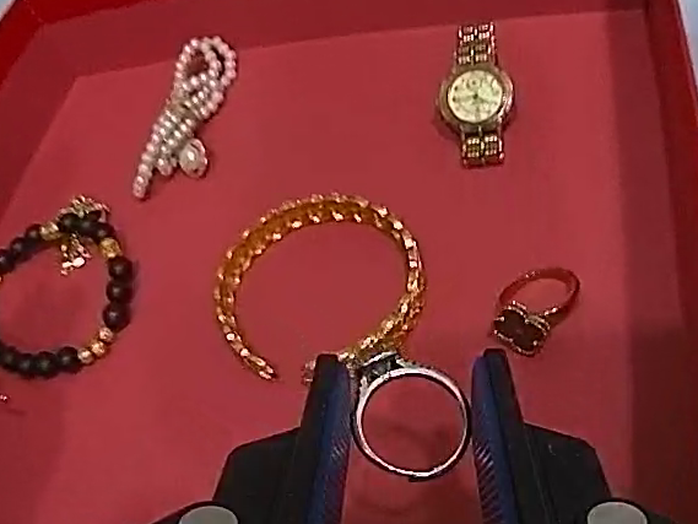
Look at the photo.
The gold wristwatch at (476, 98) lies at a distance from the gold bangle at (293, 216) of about 6 centimeters.
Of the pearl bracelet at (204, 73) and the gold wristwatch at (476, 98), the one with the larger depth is the pearl bracelet.
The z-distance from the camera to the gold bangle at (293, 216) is 22 centimeters.
